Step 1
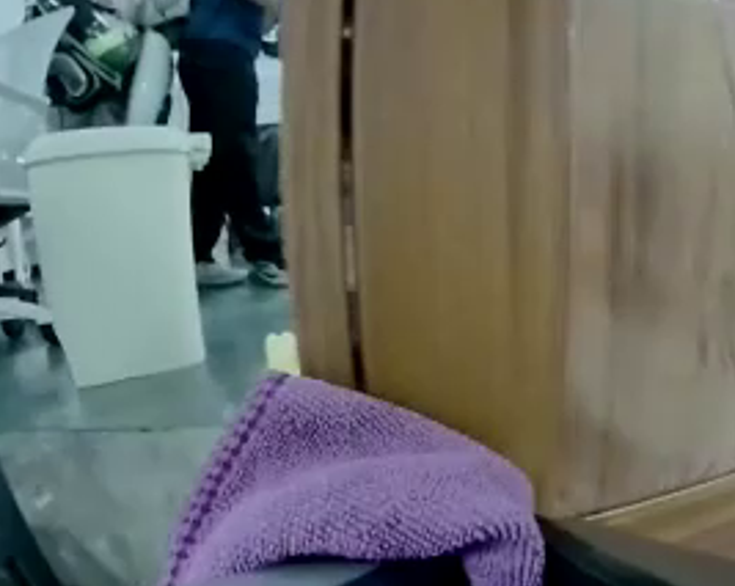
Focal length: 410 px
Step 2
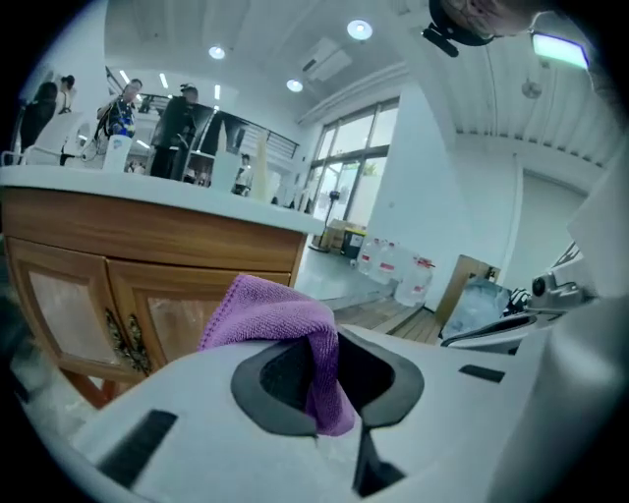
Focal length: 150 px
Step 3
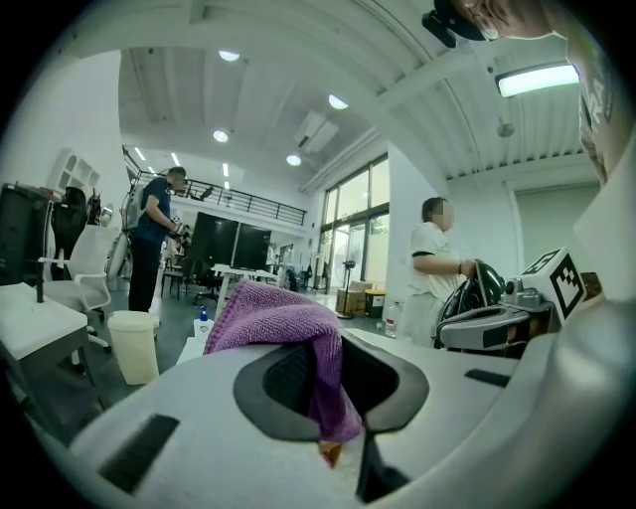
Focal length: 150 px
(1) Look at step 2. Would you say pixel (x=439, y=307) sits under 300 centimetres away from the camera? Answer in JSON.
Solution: {"answer": true}
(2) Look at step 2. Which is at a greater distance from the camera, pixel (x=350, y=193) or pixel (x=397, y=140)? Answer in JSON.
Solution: {"answer": "pixel (x=350, y=193)"}
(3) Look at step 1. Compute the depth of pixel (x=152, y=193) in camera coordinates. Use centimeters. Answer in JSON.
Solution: {"answer_cm": 66.5}
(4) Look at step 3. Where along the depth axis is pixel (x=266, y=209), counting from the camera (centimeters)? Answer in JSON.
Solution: {"answer_cm": 630.2}
